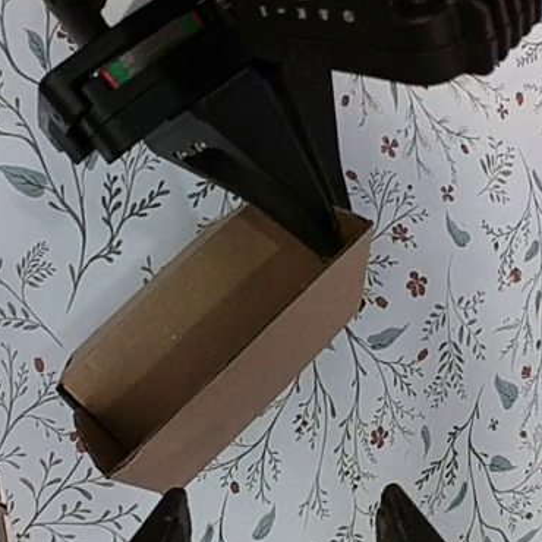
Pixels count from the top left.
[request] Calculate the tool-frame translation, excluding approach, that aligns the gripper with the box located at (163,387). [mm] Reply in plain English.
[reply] Aligning the claw with the box located at (163,387) in gripper coordinates takes 41 mm to the left and 27 mm down.
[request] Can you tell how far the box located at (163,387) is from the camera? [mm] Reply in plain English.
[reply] Measured from the camera, the box located at (163,387) is 169 mm away.
